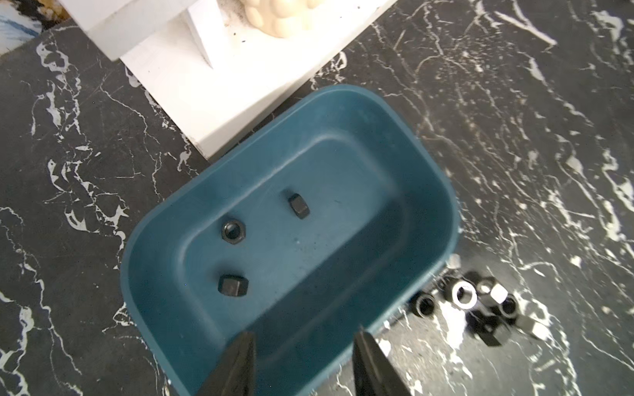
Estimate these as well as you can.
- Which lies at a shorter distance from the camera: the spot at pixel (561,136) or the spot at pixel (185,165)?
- the spot at pixel (185,165)
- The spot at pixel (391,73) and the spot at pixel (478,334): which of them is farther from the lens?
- the spot at pixel (391,73)
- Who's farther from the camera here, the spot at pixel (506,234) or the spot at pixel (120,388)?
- the spot at pixel (506,234)
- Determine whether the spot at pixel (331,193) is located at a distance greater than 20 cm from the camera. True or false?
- true
